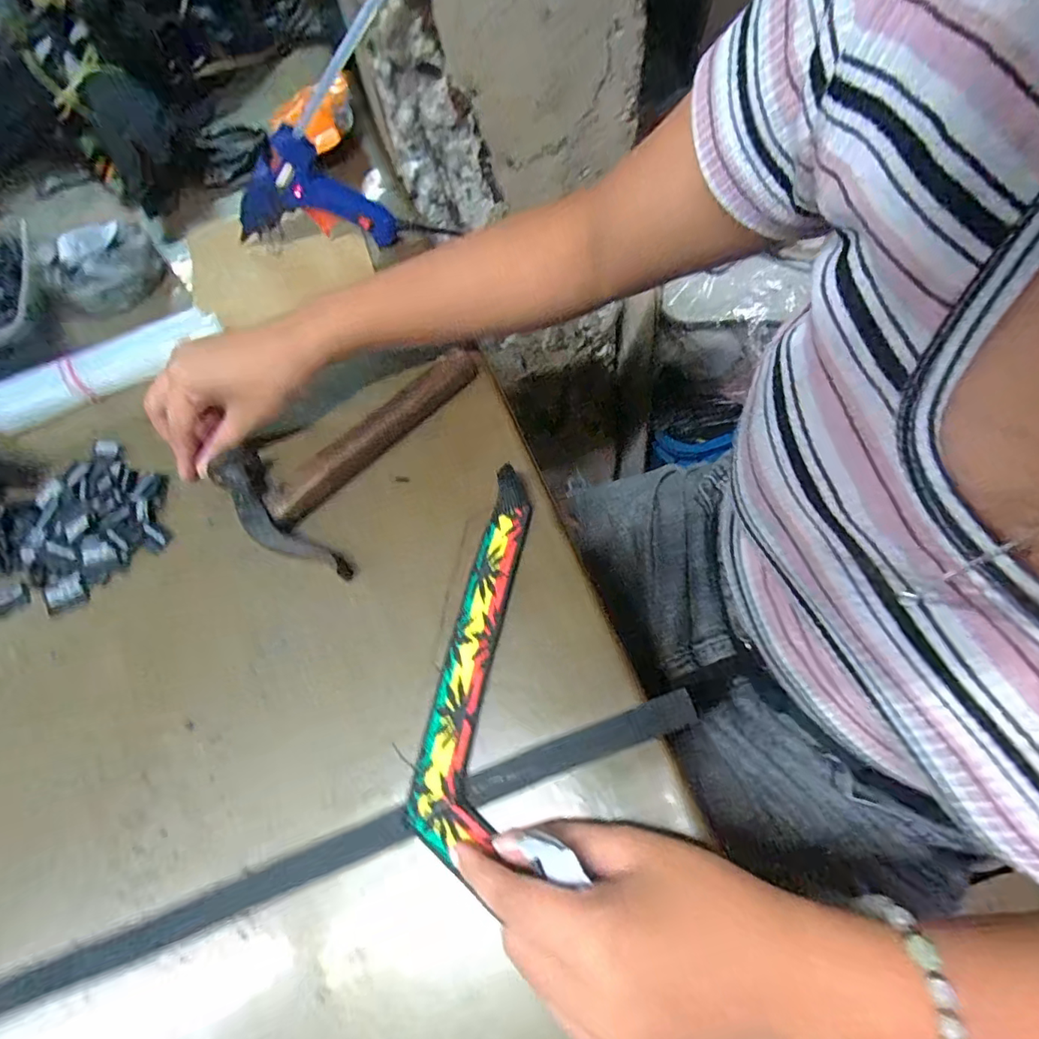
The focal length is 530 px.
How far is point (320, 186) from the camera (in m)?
0.43
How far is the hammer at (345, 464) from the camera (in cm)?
35.3
